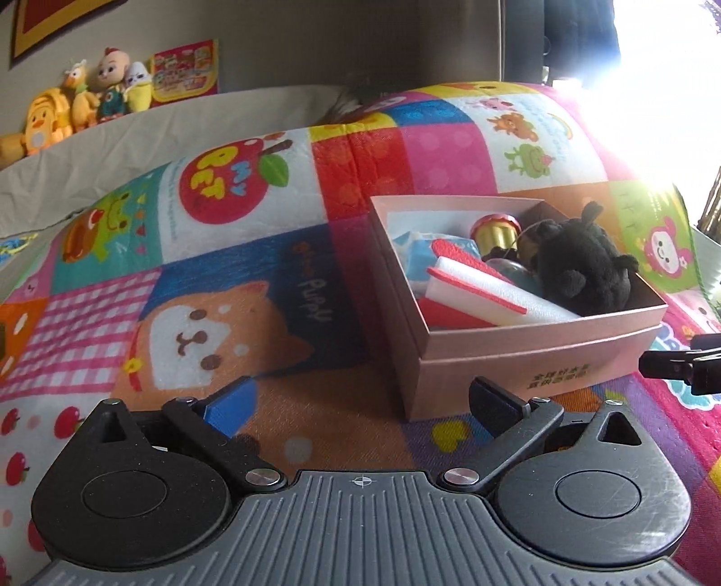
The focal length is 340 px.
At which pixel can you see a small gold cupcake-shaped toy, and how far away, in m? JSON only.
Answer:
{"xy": [494, 229], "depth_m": 0.299}

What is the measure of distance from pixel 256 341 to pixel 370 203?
15.4 centimetres

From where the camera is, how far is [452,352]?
6.08 inches

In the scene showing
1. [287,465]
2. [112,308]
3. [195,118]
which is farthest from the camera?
[195,118]

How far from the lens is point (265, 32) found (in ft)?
2.66

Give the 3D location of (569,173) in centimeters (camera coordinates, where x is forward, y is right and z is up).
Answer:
(35.8, 27.1, 16.2)

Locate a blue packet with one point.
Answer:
(417,254)

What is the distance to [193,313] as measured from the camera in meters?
0.27

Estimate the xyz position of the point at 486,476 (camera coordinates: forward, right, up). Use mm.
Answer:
(61, 26, -38)

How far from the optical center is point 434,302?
0.20 metres

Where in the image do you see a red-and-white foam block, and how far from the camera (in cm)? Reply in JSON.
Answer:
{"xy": [482, 292], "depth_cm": 19.2}

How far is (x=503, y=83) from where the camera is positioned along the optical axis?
48.8cm

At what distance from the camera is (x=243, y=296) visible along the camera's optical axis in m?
0.29

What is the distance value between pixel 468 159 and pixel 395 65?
0.82 metres

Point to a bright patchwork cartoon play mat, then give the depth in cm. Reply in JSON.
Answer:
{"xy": [253, 288], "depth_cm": 30.0}

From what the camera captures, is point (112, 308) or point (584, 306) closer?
point (584, 306)

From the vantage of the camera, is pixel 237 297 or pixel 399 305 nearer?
pixel 399 305

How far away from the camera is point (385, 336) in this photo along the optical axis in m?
0.25

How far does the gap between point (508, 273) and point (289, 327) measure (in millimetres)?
173

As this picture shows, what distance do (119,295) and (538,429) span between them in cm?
37.7

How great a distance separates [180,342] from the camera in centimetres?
23.7
